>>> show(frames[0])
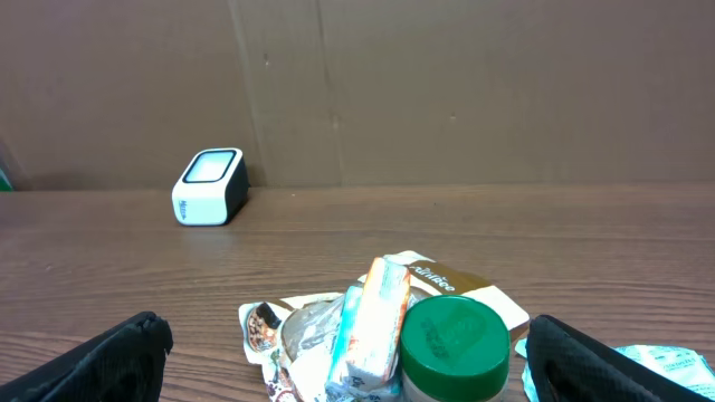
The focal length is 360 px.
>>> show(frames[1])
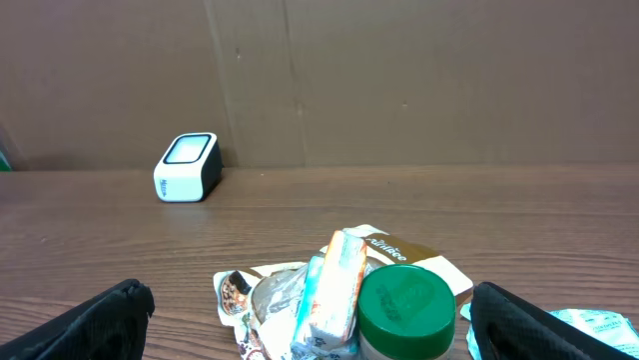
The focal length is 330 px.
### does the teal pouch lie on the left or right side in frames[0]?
Right

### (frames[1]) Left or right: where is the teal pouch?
Right

